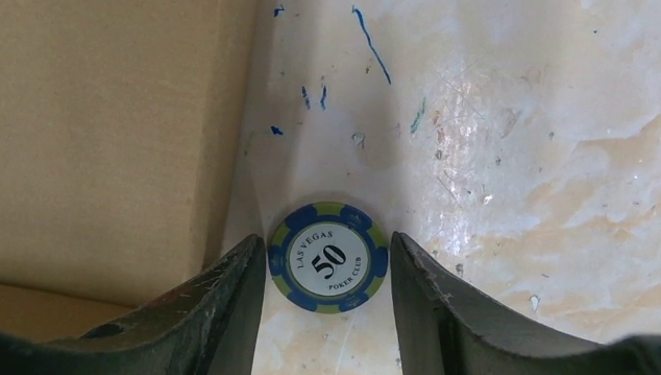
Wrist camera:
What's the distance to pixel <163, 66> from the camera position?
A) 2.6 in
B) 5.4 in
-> B) 5.4 in
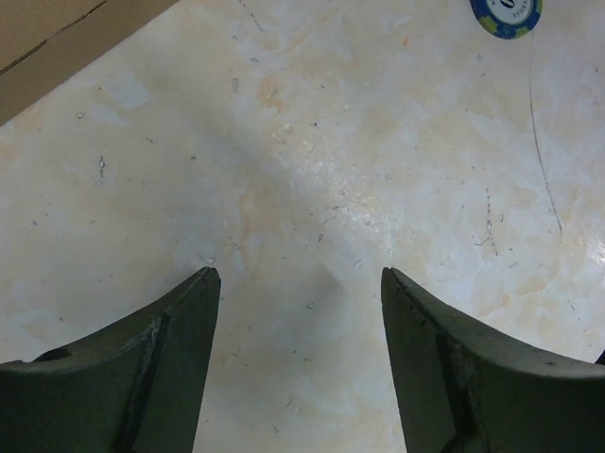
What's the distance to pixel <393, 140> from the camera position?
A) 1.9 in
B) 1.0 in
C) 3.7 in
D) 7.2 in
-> D) 7.2 in
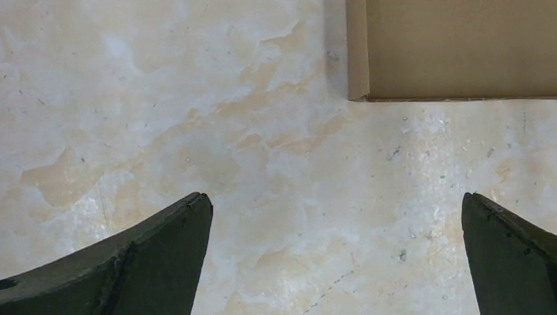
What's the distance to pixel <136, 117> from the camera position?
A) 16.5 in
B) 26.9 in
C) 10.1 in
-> C) 10.1 in
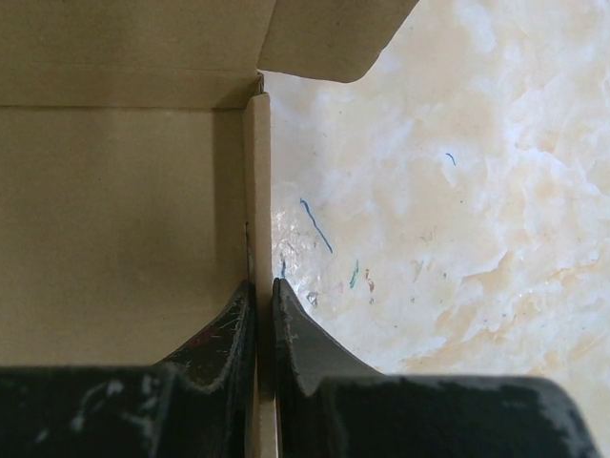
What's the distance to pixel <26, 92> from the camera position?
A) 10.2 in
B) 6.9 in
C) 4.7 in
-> C) 4.7 in
